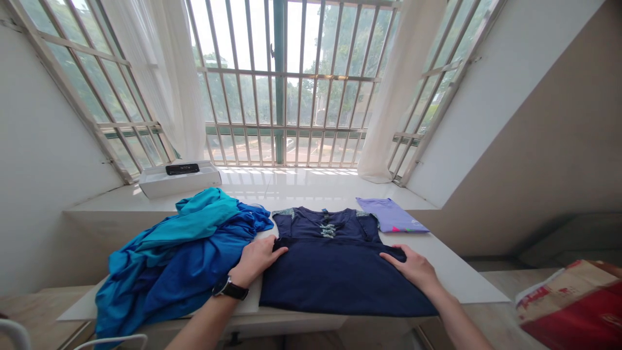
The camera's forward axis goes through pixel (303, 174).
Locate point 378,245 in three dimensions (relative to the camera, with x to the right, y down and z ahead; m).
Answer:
(0.229, 0.285, 0.458)

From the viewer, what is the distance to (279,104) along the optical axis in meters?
1.08

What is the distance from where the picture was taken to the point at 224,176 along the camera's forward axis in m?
1.41

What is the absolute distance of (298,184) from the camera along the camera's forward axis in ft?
4.78

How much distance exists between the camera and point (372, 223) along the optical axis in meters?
0.54

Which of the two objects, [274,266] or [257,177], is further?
[257,177]

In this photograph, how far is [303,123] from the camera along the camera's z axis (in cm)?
112.6

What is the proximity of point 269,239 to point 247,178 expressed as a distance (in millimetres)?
1155

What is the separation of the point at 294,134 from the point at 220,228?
994 millimetres

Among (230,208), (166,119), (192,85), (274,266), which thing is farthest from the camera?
(166,119)

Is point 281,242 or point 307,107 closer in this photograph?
point 281,242

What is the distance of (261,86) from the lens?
987mm

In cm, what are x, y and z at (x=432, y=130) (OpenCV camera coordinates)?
(70.5, -31.5, 81.4)

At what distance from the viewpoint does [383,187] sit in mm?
1108

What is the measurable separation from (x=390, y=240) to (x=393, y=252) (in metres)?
0.06

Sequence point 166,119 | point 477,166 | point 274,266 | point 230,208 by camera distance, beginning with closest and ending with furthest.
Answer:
point 274,266 < point 230,208 < point 477,166 < point 166,119

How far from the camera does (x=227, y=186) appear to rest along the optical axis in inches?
58.35

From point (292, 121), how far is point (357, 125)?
19.76 inches

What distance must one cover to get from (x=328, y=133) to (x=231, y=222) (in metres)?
1.06

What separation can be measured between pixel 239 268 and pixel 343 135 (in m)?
1.21

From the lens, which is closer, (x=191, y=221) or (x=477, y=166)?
(x=191, y=221)

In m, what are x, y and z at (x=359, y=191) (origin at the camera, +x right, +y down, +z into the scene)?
(0.465, 0.180, 1.223)

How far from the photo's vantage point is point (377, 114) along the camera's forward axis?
1.03m
